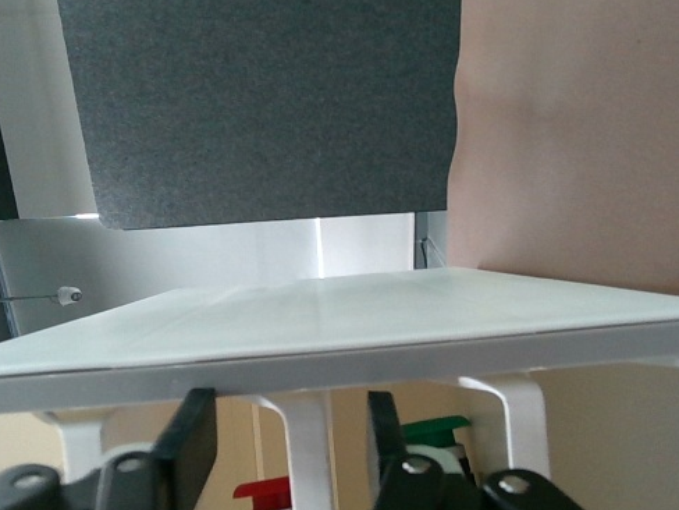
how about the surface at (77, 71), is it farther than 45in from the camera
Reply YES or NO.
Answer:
YES
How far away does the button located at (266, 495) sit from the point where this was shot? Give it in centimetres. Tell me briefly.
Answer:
In this image, the depth of the button located at (266, 495) is roughly 22.1cm.
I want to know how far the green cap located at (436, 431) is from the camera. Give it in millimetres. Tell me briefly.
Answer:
In this image, the depth of the green cap located at (436, 431) is roughly 229mm.
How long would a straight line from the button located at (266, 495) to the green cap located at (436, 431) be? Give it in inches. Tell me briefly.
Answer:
Straight-line distance, the button located at (266, 495) to the green cap located at (436, 431): 2.9in.
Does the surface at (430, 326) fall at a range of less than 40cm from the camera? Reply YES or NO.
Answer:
YES
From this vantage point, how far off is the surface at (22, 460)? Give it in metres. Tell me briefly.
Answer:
From the viewpoint of this photo, the surface at (22, 460) is 0.224m away.
